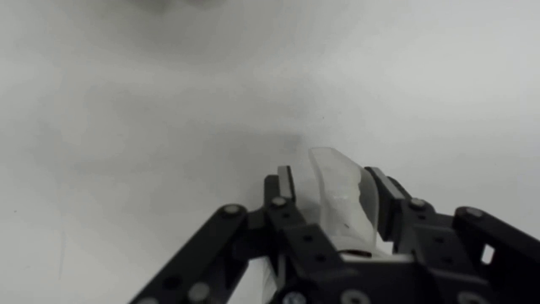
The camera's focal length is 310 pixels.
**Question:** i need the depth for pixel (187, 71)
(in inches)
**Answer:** Around 8.4 in.

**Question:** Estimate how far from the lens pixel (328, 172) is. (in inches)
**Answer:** Depth: 6.9 in.

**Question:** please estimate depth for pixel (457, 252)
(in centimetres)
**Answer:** Maybe 9.2 cm.

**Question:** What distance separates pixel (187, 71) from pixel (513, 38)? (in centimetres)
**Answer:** The distance is about 23.9 cm.

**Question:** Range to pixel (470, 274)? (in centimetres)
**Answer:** Approximately 8.2 cm.

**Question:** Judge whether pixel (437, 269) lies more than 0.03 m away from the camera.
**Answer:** Yes.

